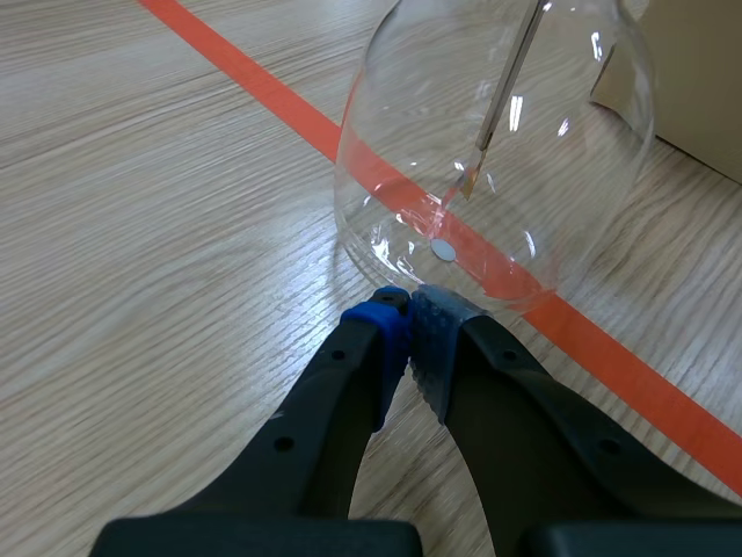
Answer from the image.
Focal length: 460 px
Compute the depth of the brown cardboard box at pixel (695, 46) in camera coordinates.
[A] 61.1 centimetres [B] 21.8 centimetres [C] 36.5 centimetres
B
